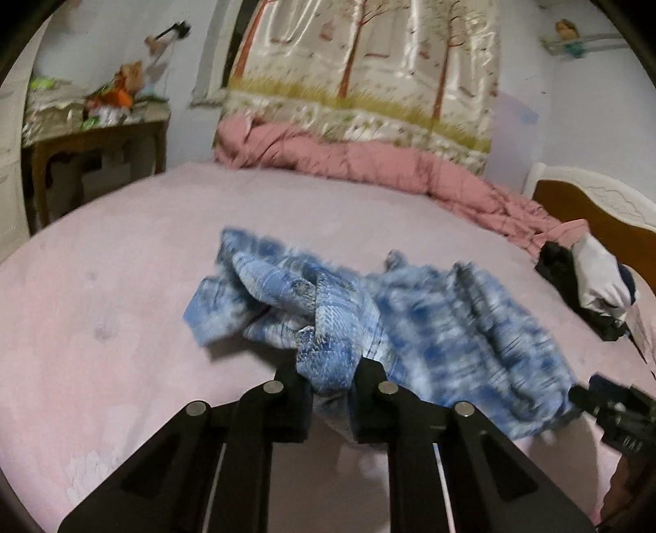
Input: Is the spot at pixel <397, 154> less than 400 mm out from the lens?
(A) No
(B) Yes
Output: A
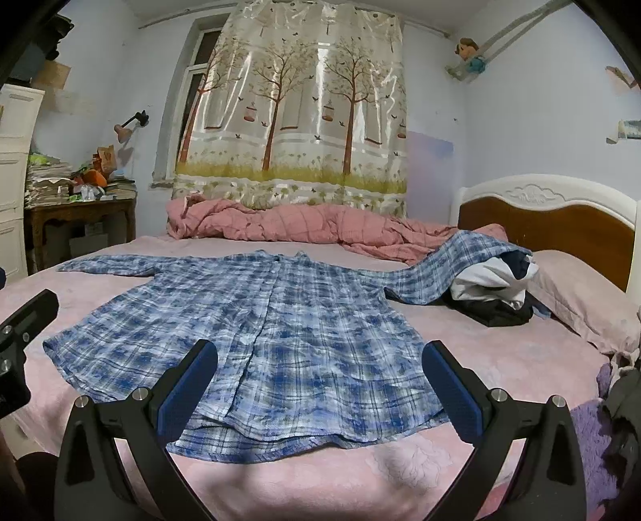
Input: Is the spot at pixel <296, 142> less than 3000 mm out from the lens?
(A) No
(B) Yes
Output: B
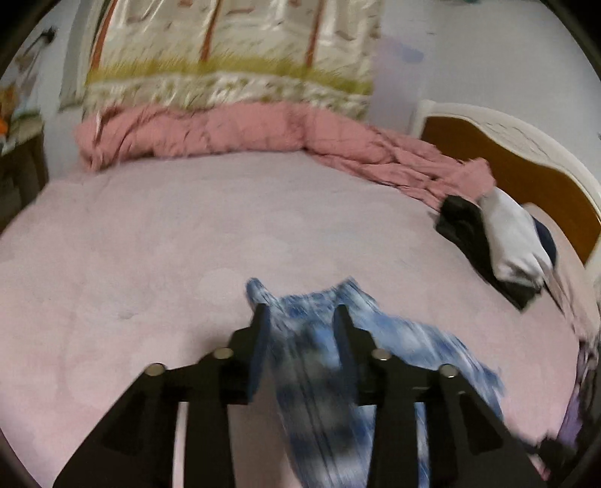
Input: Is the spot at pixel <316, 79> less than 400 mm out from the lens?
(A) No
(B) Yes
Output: A
